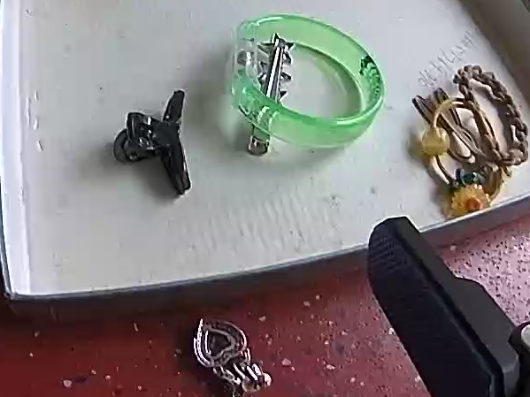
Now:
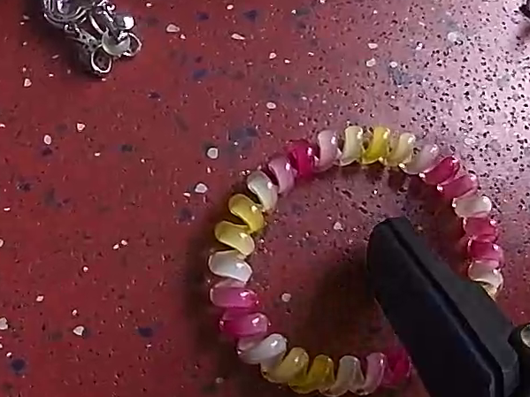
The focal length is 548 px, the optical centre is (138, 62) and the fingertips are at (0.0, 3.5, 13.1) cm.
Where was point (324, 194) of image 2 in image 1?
out of view
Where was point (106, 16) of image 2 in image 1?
[244, 362]
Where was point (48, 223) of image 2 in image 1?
out of view
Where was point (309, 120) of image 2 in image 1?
out of view
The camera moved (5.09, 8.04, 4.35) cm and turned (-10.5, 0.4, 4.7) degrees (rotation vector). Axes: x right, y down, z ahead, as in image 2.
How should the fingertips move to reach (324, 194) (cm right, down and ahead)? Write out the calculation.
In image 1: out of view, so can't triangulate
Depth by eye ≈ 12.1 cm
Right of the camera ≈ 4.4 cm
Down from the camera ≈ 3.1 cm
From the fingertips = (right, down, depth) - fingertips = (4.4, 3.1, 12.1) - (0.0, 3.5, 13.1) = (4.4, -0.4, -1.0) cm
Between the fingers? maybe
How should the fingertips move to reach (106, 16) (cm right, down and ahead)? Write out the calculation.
In image 1: (244, 362)
Lens distortion: too large to triangulate
Depth by eye ≈ 14.1 cm
Right of the camera = (x - centre x) × depth / focal length = (106 - 138) × 14.1 / 548 = -0.8 cm
Down from the camera = (y - centre y) × depth / focal length = (16 - 62) × 14.1 / 548 = -1.2 cm
From the fingertips = (right, down, depth) - fingertips = (-0.8, -1.2, 14.1) - (0.0, 3.5, 13.1) = (-0.8, -4.7, 1.0) cm
Between the fingers? no
